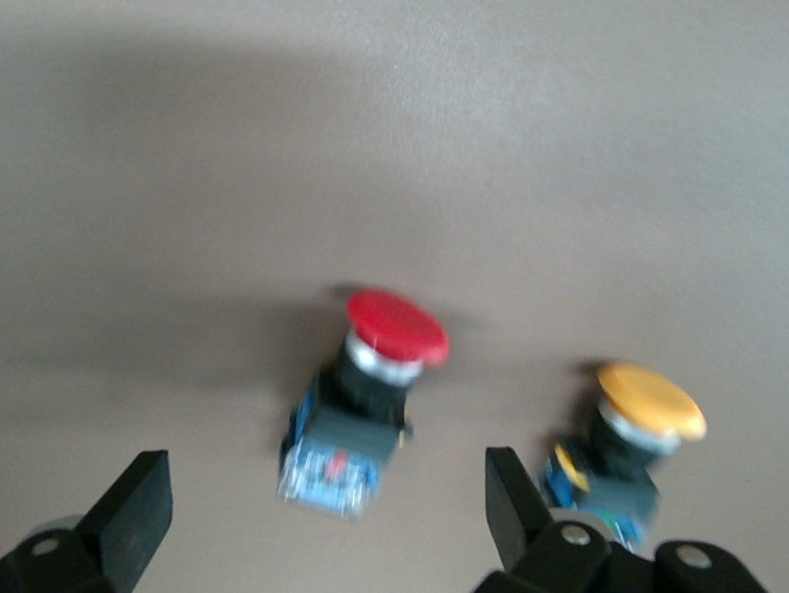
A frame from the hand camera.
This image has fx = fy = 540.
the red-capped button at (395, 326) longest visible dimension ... 1.5 inches
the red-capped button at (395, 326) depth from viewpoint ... 7.1 inches
